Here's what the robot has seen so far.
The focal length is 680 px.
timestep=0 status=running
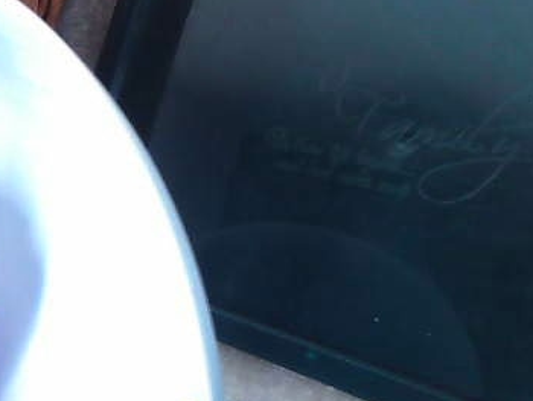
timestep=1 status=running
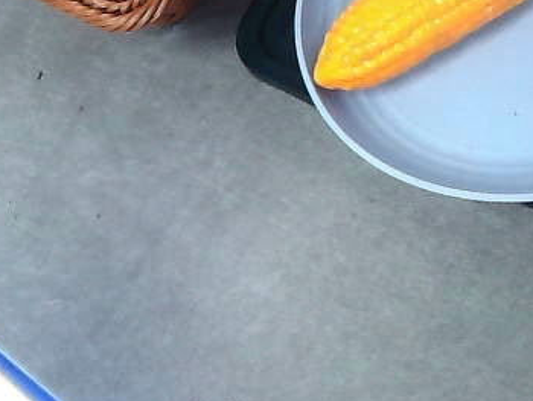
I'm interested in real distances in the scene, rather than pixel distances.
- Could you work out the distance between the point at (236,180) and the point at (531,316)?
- 15.8 cm
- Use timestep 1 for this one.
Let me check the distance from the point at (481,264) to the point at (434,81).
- 9.1 cm
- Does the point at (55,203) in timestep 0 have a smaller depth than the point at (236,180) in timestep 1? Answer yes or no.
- yes
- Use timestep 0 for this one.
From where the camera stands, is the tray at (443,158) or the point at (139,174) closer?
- the point at (139,174)
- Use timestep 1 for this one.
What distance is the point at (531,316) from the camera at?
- 30.2 cm
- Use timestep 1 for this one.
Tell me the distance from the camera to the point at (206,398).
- 33.7 cm
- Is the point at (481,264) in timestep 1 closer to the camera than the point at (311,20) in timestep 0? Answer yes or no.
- no
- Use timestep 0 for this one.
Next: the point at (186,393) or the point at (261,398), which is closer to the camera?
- the point at (186,393)
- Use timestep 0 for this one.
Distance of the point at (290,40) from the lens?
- 26.2 cm
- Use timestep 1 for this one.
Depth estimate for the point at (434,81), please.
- 34.3 cm
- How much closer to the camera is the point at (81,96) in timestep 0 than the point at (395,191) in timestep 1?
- 21.7 cm
